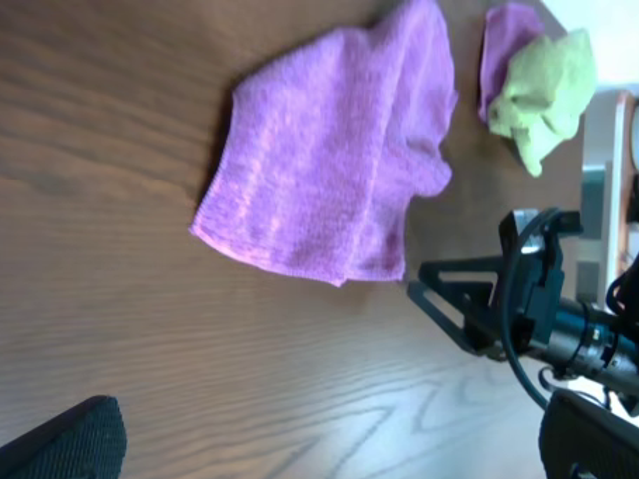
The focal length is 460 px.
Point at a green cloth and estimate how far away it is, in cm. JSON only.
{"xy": [537, 110], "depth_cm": 51.7}
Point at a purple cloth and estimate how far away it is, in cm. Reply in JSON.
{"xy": [343, 110], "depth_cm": 34.7}
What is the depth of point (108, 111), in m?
0.239
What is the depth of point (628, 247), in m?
1.156
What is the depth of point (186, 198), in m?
0.274
